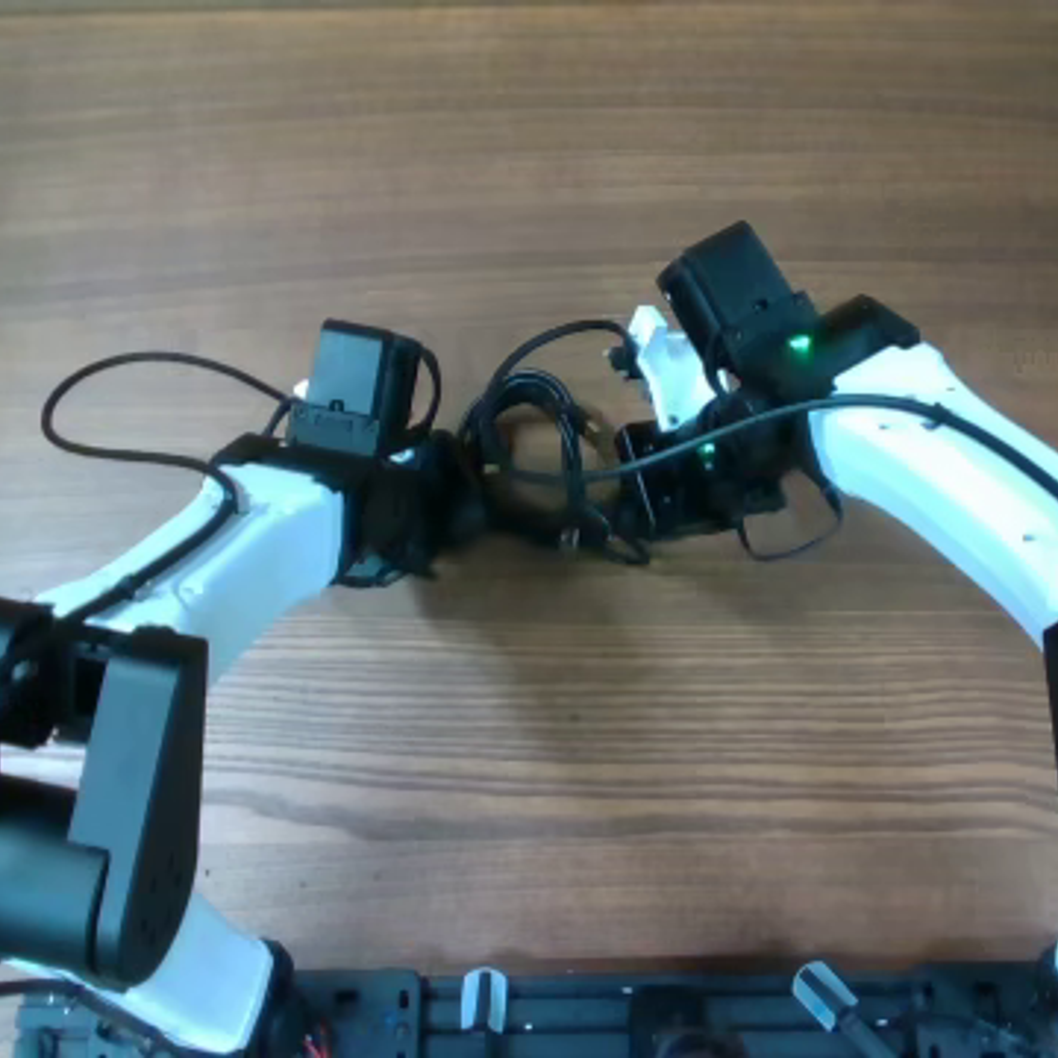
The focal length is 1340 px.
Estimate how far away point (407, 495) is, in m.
0.78
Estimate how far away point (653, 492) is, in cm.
76.2
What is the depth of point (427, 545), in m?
0.83
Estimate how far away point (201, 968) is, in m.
0.61
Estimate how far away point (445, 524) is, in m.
0.83
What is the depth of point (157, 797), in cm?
45.4
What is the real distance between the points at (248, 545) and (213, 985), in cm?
21.9
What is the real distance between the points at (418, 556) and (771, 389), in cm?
29.3
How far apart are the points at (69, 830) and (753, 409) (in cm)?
34.5
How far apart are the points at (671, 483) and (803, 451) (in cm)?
14.7
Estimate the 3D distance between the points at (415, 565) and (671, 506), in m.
0.18
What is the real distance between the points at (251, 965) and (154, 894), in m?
0.22
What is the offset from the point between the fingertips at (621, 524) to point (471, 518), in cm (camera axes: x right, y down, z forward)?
-9.3, -0.3, -4.0
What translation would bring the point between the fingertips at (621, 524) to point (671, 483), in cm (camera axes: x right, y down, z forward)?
2.7, -2.3, -9.7
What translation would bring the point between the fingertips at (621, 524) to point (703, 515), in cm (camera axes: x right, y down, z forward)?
4.6, -0.5, -9.3
